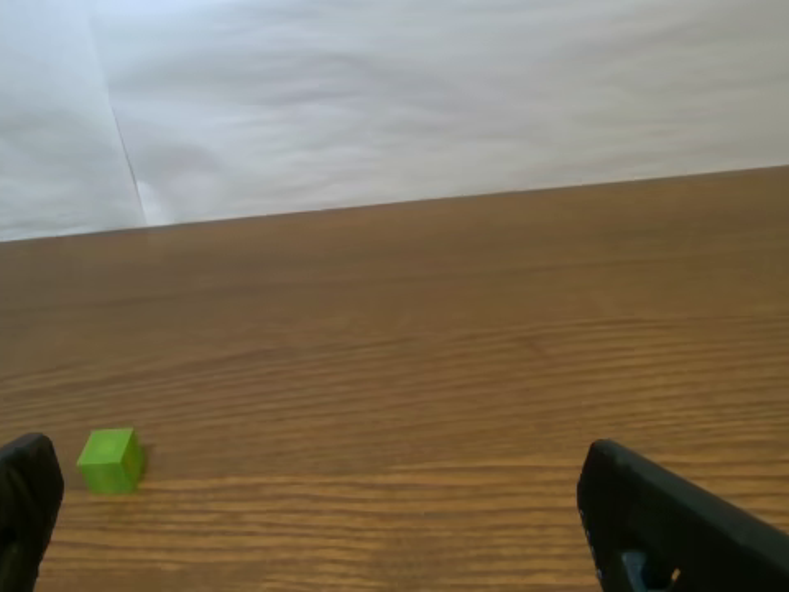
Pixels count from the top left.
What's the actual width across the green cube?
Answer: 3.7cm
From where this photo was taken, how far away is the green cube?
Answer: 31.4cm
